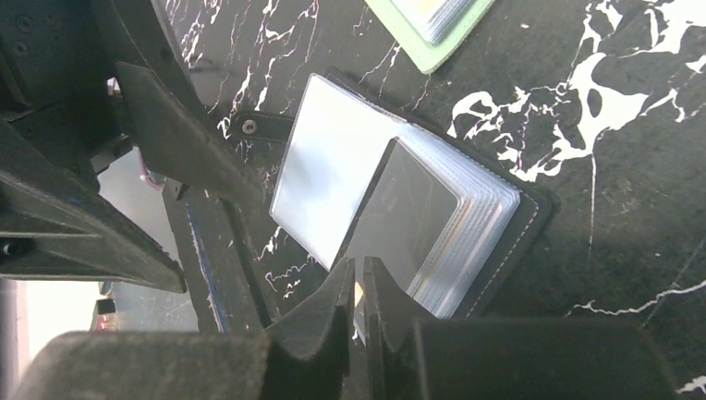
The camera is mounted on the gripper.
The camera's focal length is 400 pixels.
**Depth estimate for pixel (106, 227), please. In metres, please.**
The depth of pixel (106, 227) is 0.146 m.

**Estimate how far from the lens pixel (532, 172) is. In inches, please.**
Pixel (532, 172) appears at a camera distance of 6.1 in.

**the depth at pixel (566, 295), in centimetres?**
The depth of pixel (566, 295) is 14.3 cm.

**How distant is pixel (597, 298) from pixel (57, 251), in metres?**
The straight-line distance between pixel (57, 251) and pixel (597, 298) is 0.212 m.

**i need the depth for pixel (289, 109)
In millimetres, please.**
The camera is separated from pixel (289, 109) by 289 mm.

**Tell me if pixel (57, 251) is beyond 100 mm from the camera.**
Yep.

